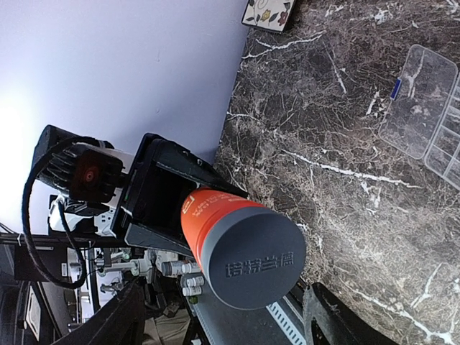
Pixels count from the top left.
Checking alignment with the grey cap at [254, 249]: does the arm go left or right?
Should be right.
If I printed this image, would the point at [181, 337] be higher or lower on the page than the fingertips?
The point at [181, 337] is lower in the image.
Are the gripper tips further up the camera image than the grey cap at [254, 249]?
No.
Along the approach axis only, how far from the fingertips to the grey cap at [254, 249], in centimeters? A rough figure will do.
2 centimeters along the approach axis.
